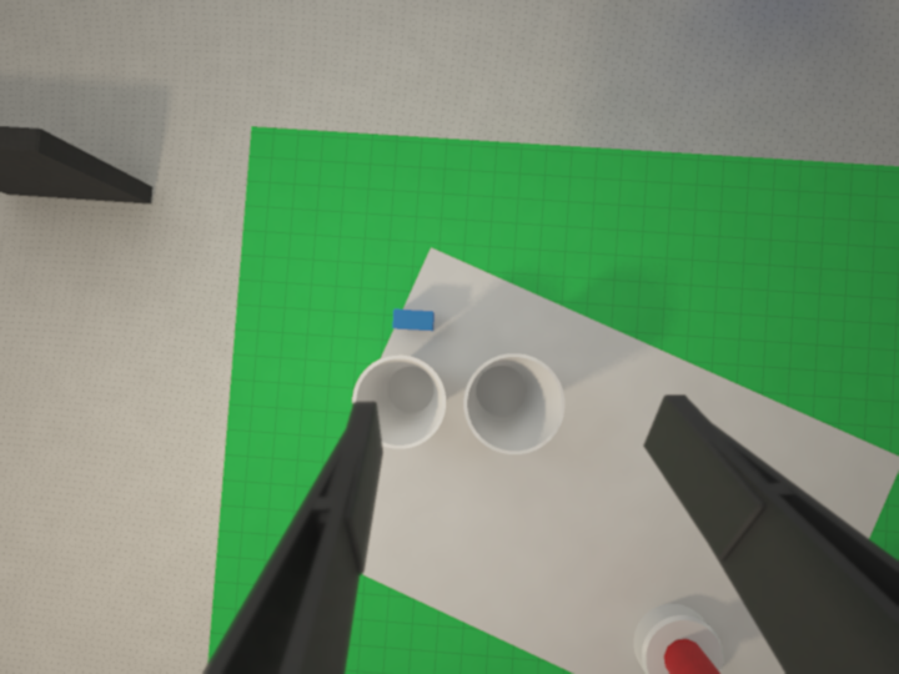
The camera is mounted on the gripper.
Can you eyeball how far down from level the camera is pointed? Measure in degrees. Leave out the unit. 89
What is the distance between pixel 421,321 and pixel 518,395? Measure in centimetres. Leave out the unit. 14.2
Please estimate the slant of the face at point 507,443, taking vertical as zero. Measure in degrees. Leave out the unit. 9
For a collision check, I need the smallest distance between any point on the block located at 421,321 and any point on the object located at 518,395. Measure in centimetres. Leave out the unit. 6.7
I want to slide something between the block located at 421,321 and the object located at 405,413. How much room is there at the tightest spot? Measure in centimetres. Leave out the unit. 3.5
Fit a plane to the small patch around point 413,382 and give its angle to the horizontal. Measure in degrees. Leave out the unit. 0
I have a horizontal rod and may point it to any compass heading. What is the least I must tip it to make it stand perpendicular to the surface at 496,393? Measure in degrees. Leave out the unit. 90
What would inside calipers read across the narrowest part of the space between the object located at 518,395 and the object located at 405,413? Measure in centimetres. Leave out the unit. 1.7
